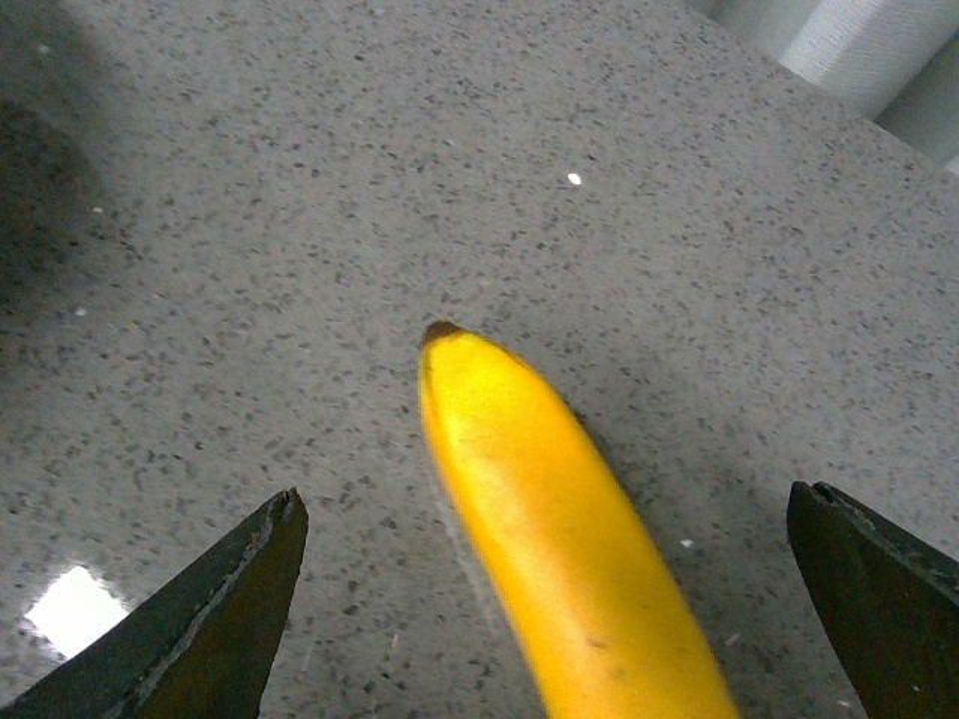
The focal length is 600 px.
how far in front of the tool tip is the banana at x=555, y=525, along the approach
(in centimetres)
0.8

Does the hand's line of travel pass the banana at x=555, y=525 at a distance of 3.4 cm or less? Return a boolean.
true

